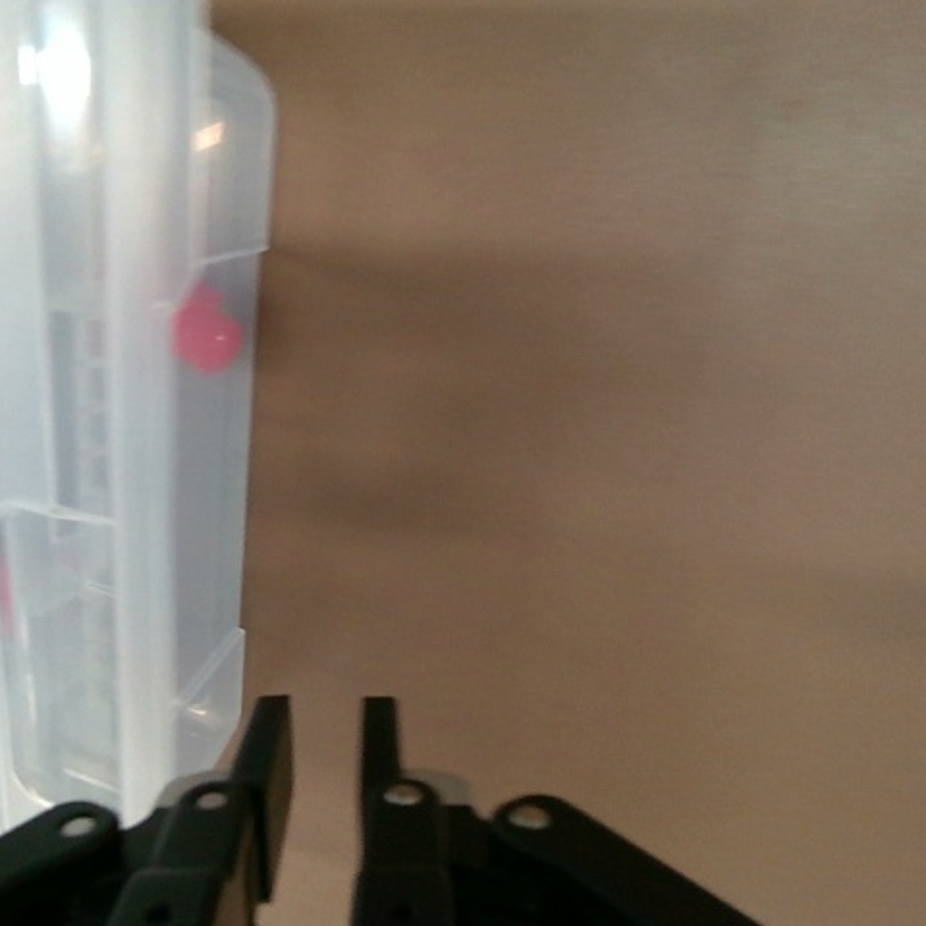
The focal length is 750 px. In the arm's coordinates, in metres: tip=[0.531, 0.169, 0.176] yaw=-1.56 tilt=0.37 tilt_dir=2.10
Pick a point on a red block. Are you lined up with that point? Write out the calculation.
Red block: at (207, 334)
Going straight down, the gripper lands at: (476, 486)
Gap right in the image ≈ -0.107 m
Gap up in the image ≈ 0.067 m
Image right, in the arm's axes = (cos(yaw), sin(yaw)) = (cos(-1.56), sin(-1.56)) = (0.011, -1.000)
Image up, in the arm's axes = (-sin(yaw), cos(yaw)) = (1.000, 0.011)
Move = gap right * image right + gap up * image up = -0.107 * (0.011, -1.000) + 0.067 * (1.000, 0.011) = (0.066, 0.108) m
Goal = tip + move = (0.531, 0.169) + (0.066, 0.108) = (0.597, 0.277) m
Length of the move = sqrt(0.066^2 + 0.108^2) = 0.127 m
Lined up (within 0.02 m)? 0.127 >= 0.02, so no
